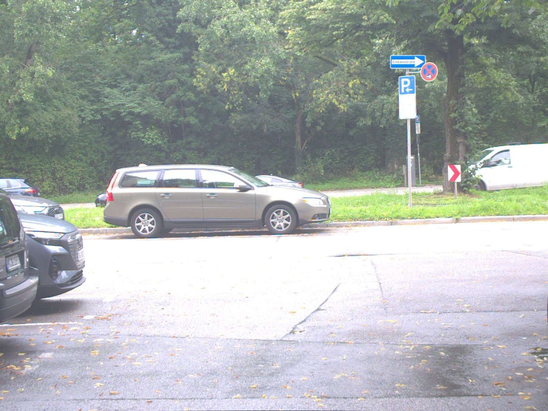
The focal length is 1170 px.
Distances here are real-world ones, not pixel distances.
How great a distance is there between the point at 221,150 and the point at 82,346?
53.4 m

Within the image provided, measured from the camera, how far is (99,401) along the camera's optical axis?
8.37 metres

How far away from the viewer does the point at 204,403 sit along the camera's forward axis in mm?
8191

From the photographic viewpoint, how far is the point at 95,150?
61872 mm

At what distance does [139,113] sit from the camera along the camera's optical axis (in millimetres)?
61305

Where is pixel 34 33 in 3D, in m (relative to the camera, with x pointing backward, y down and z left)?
(-53.98, -7.88, 11.06)

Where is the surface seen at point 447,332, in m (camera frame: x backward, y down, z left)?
(-11.32, 1.21, -1.67)

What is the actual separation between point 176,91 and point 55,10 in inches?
421

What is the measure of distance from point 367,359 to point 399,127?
53.4 metres

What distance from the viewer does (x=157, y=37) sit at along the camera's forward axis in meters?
64.7

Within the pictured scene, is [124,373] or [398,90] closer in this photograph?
[124,373]

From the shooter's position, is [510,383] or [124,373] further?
[124,373]

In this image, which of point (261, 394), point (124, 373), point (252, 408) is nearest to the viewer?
point (252, 408)

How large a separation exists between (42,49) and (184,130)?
10337 mm

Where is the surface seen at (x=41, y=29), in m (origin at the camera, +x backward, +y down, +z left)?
(-54.01, -8.05, 10.73)

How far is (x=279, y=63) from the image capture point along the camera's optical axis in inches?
2188

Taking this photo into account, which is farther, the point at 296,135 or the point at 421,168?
the point at 296,135

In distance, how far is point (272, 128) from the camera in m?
66.0

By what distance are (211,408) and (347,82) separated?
1992 inches

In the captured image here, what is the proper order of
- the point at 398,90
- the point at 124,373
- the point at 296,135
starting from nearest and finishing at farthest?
1. the point at 124,373
2. the point at 398,90
3. the point at 296,135

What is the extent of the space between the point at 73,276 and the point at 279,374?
4.50m

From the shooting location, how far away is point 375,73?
66983 mm

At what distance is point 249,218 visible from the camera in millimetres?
24165
